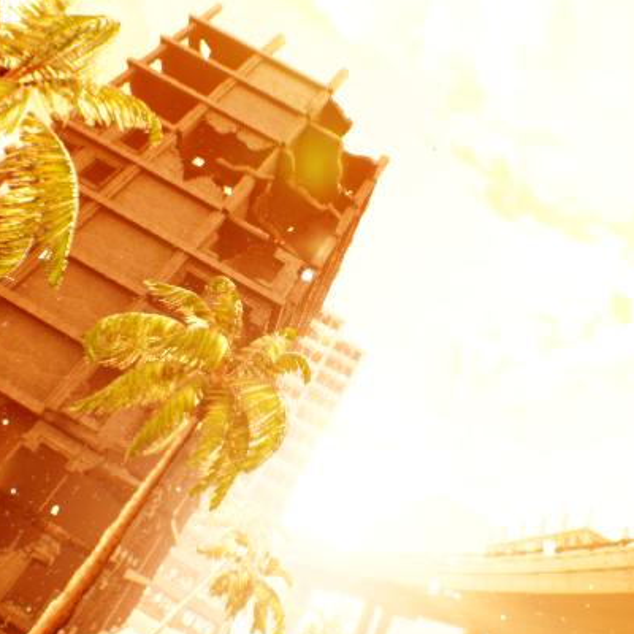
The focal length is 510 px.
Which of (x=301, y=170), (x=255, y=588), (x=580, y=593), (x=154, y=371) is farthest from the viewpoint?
(x=580, y=593)

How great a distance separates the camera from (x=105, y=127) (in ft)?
88.9

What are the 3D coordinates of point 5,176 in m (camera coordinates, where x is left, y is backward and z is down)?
(15.06, -24.43, -6.85)

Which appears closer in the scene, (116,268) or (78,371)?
(78,371)

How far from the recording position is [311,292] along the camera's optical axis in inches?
1329

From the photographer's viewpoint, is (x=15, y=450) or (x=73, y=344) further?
(x=73, y=344)

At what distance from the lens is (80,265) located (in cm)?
2313

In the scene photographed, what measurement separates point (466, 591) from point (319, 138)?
46.1 m

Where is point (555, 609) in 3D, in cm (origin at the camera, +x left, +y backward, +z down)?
(-2019, -4376, 2463)

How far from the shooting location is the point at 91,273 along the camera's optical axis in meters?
23.1

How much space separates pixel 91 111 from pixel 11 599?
21.0 metres

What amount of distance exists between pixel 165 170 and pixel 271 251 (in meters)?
8.18

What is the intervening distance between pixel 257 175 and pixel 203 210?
371 centimetres

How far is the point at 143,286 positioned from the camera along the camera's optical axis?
23322 millimetres

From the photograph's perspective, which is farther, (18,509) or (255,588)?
(255,588)

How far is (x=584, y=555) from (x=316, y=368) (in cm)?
3852

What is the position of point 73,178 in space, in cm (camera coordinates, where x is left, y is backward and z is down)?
(437, -905, -251)

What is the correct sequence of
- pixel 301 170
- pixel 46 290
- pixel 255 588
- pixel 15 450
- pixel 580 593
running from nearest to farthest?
1. pixel 15 450
2. pixel 46 290
3. pixel 255 588
4. pixel 301 170
5. pixel 580 593

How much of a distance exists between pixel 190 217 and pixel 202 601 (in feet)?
164

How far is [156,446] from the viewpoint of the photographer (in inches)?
664

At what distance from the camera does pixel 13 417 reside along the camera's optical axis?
2475 centimetres

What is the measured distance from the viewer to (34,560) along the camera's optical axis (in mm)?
17730

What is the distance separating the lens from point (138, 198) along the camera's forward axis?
2550cm
